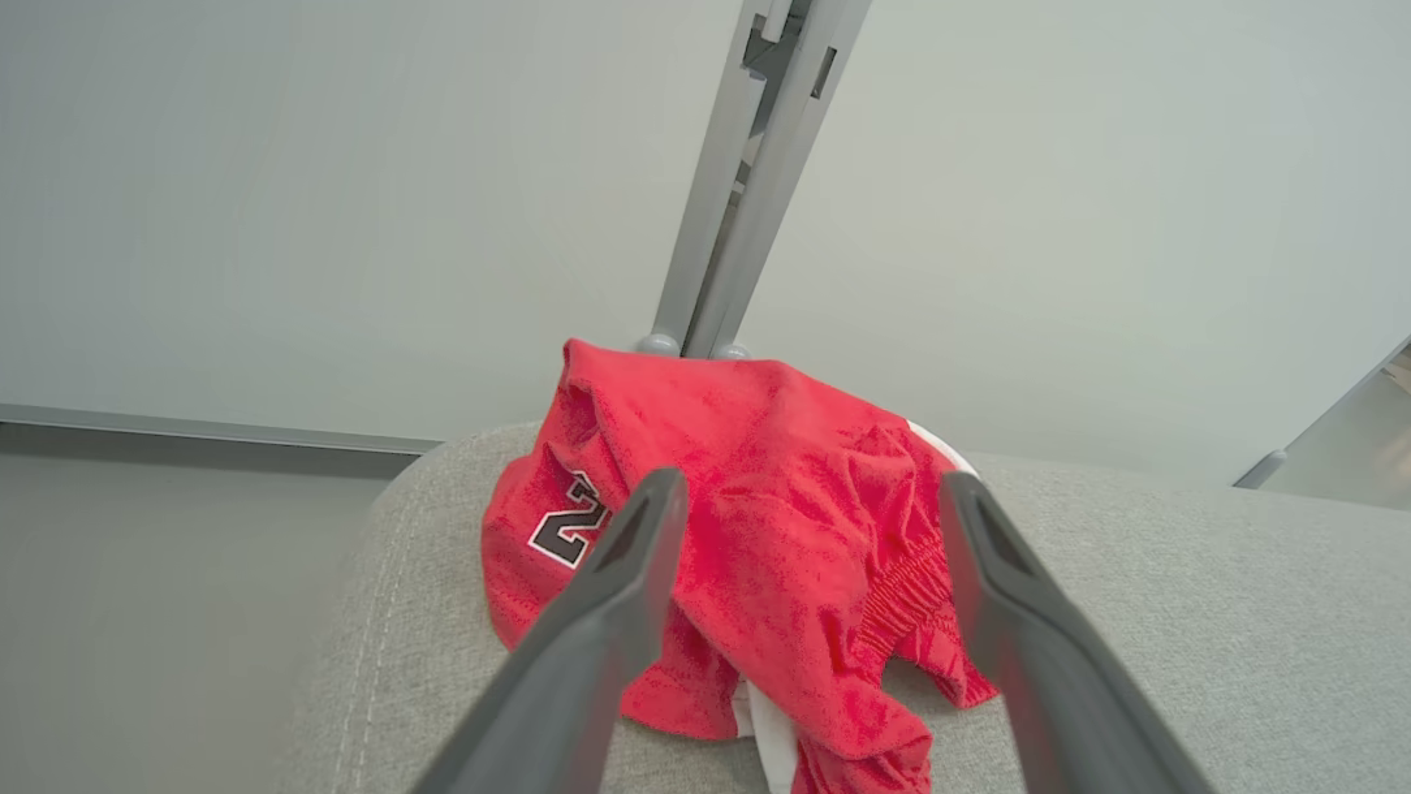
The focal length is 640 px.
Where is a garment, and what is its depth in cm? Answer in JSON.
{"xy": [815, 578], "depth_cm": 17.1}
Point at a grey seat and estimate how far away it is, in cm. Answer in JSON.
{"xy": [1388, 699], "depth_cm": 34.0}
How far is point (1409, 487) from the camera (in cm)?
209.5
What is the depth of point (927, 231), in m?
0.580
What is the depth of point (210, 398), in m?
0.515
